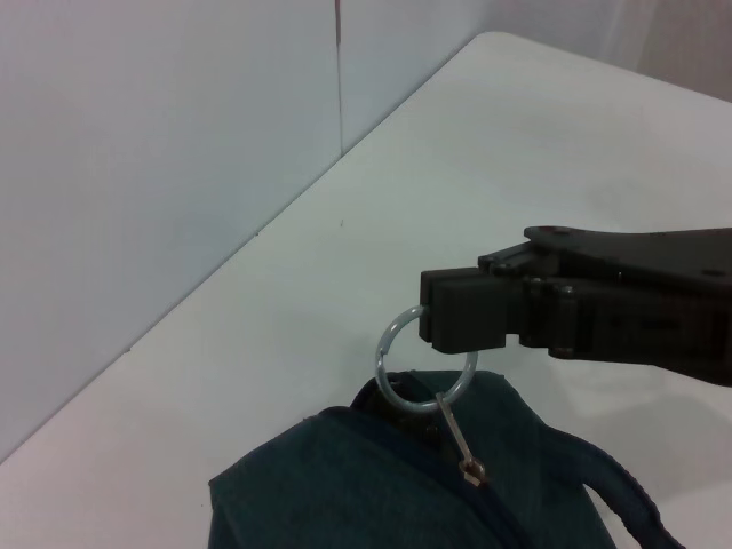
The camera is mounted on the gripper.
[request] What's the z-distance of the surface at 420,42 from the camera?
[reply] 0.604 metres
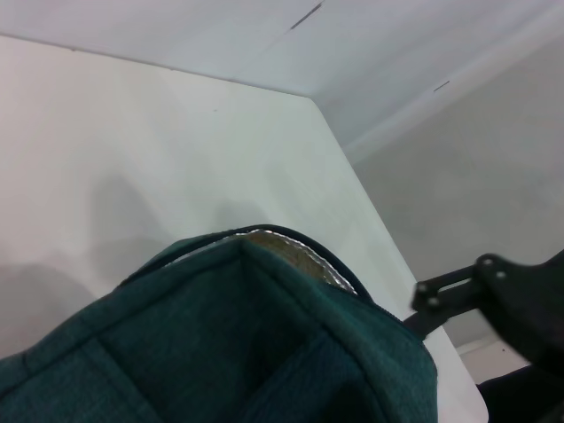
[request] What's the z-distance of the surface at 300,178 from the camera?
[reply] 0.696 metres
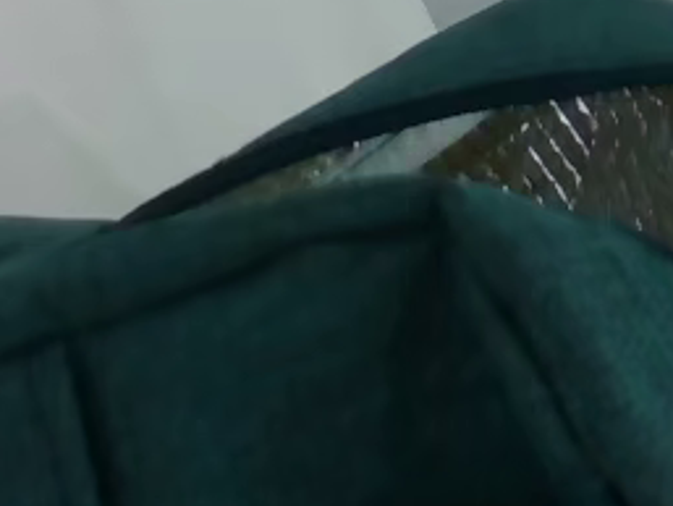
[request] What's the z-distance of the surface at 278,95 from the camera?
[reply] 0.582 metres
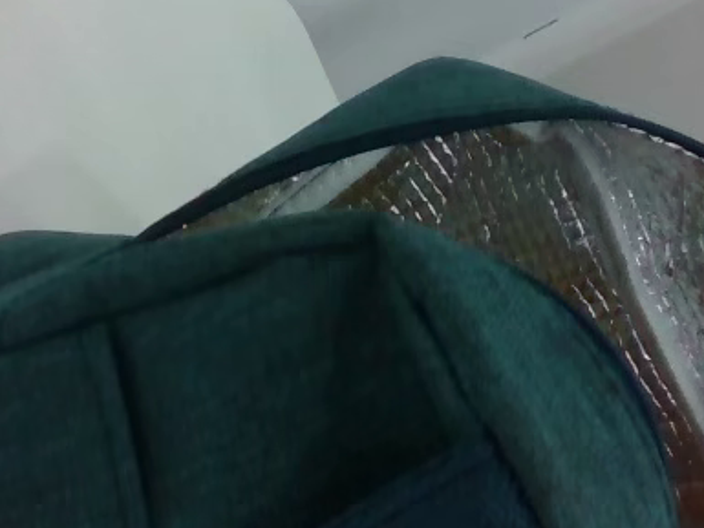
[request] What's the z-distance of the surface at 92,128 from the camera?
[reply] 0.445 metres
